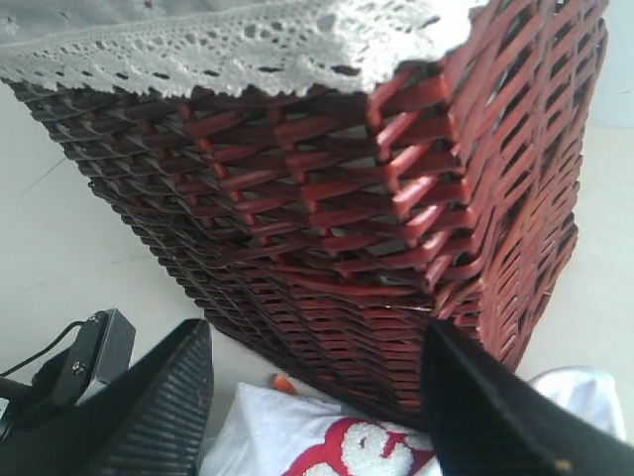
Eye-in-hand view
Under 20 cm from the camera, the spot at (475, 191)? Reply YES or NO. YES
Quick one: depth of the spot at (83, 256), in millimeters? 627 mm
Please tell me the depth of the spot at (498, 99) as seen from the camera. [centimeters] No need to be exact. 16 cm
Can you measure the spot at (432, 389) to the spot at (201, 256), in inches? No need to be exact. 8 in
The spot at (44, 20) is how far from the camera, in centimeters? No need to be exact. 17 cm
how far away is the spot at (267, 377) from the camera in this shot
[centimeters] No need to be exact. 43 cm
